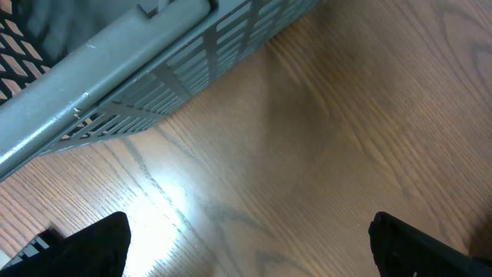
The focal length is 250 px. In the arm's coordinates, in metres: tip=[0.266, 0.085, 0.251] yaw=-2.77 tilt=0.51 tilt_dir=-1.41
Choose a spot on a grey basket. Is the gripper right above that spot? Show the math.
Grey basket: at (127, 74)
Spot straight below the gripper: (225, 170)
Offset right in the picture ≈ -0.052 m
Offset up in the picture ≈ 0.063 m
Picture right, in the arm's axes = (cos(yaw), sin(yaw)) = (cos(-2.77), sin(-2.77)) = (-0.932, -0.363)
Picture up, in the arm's axes = (-sin(yaw), cos(yaw)) = (0.363, -0.932)
Move = offset right · picture right + offset up · picture up = -0.052 · (-0.932, -0.363) + 0.063 · (0.363, -0.932) = (0.071, -0.040) m
Target = tip + move = (0.266, 0.085) + (0.071, -0.040) = (0.337, 0.045) m
Distance to move = √(0.071² + (-0.040)²) = 0.081 m
Lined up (within 0.02 m)? 0.081 ≥ 0.02, so no
